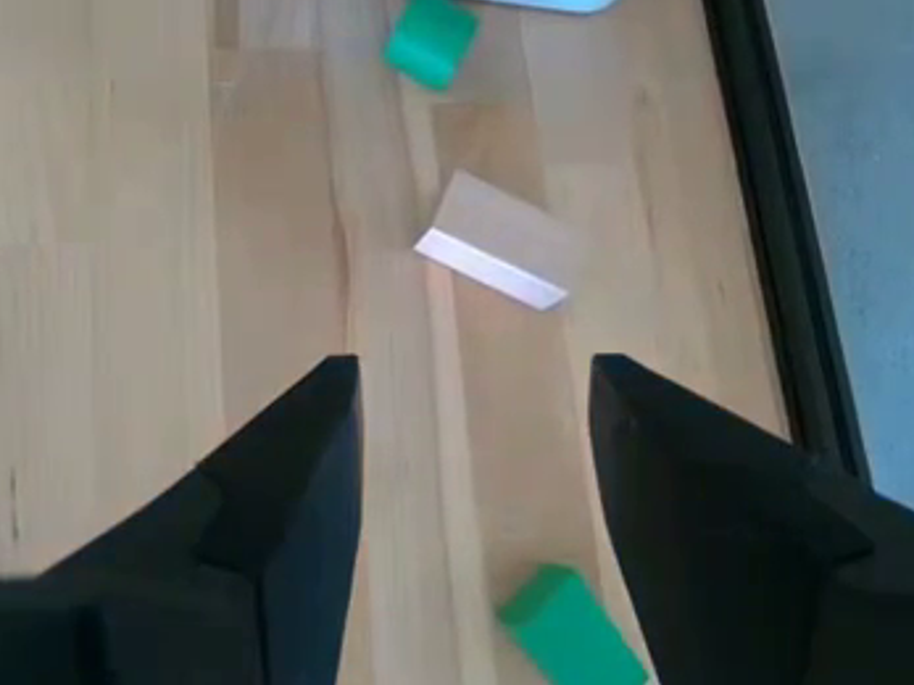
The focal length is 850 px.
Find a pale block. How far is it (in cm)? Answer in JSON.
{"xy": [491, 241], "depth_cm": 33.3}
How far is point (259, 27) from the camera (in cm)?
36.7
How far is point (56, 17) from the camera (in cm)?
34.9
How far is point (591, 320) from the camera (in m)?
0.366
